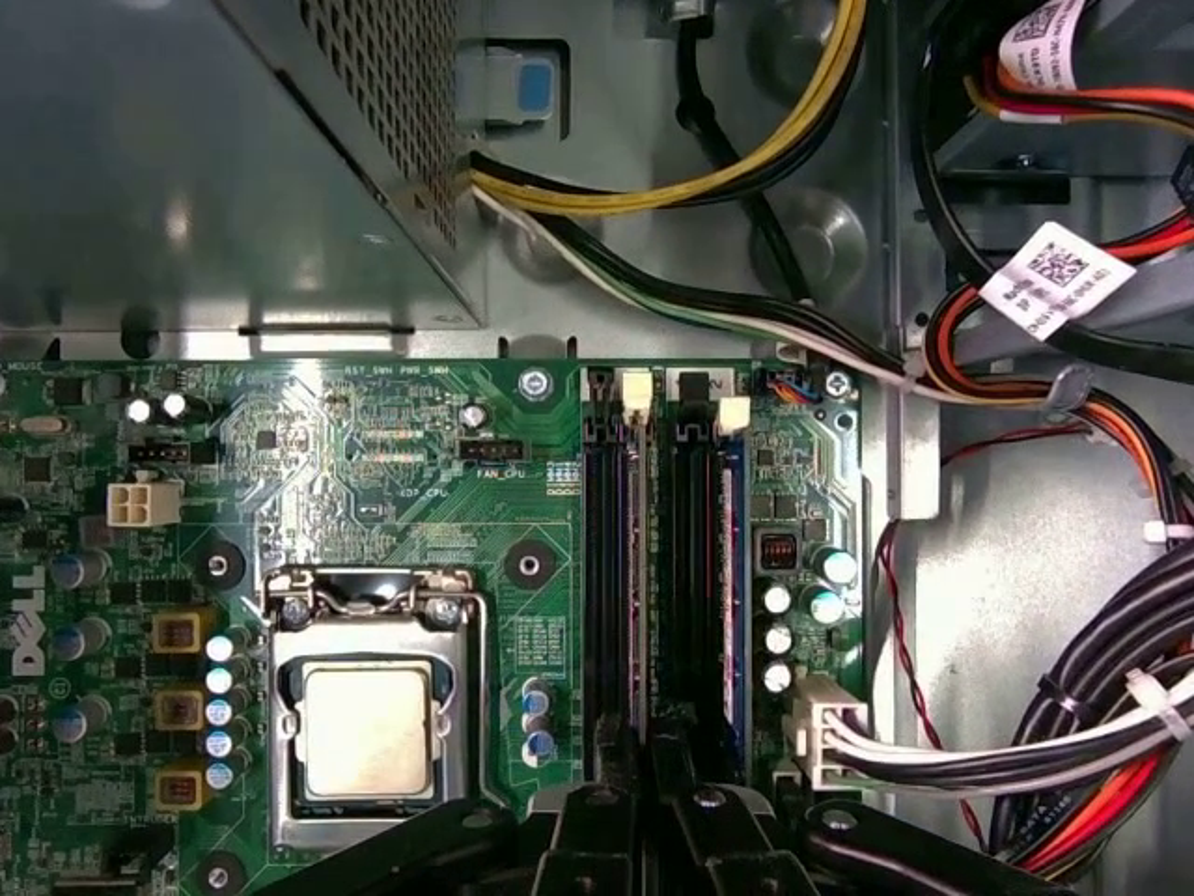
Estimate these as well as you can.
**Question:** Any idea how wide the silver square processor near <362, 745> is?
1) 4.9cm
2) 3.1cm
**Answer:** 2

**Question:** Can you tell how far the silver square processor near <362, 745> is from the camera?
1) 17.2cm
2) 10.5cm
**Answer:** 1

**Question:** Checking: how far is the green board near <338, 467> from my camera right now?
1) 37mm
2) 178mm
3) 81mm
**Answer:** 2

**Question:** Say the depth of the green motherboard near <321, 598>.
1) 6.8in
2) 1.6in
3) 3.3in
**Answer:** 1

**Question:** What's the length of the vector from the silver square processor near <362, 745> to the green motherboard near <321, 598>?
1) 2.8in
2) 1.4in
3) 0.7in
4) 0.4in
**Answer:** 2

